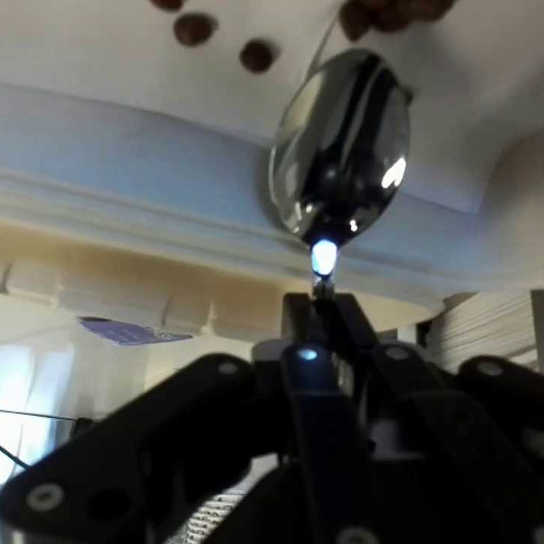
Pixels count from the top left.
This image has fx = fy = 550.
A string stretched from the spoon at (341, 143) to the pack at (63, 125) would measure 7.6 centimeters.
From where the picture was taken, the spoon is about 13.9 centimeters away.
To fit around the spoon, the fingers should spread 3.7 centimeters.
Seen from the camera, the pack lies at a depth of 15.4 centimeters.
